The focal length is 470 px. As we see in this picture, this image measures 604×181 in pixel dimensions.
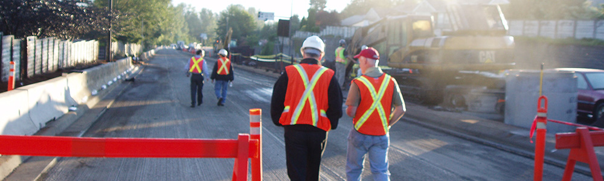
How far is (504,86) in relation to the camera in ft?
43.2

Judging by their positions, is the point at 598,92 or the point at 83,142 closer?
the point at 83,142

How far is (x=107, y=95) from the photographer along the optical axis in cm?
1572

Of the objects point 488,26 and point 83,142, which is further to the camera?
point 488,26

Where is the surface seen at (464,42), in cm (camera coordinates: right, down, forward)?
(447, -132, 1299)

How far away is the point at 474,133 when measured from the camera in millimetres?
9914

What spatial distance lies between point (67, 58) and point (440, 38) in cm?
1582

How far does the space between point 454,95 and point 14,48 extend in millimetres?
12673

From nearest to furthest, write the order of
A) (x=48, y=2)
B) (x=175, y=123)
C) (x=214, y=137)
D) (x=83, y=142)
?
(x=83, y=142) → (x=214, y=137) → (x=175, y=123) → (x=48, y=2)

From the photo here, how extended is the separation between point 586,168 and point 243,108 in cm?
836

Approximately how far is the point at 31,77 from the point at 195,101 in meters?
5.79

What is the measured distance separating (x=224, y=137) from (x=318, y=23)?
6988cm

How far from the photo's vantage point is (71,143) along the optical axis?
3020 millimetres

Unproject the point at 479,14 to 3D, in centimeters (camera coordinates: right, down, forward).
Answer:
(494, -211, 1312)

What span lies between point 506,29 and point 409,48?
274 centimetres

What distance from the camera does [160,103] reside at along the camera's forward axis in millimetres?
13625

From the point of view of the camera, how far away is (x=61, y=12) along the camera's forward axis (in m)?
17.4

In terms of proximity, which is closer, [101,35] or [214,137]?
[214,137]

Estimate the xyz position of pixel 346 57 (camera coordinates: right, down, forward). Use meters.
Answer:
(1.73, -1.29, 18.08)

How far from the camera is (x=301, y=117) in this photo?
13.6 ft

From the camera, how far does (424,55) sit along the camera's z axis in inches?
542

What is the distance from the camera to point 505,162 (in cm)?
727

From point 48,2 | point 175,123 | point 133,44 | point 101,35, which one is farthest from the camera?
point 133,44
